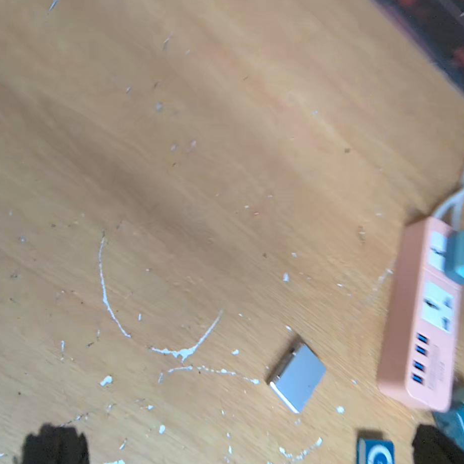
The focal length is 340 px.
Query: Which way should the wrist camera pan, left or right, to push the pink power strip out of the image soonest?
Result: left
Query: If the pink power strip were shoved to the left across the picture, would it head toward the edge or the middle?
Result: the middle
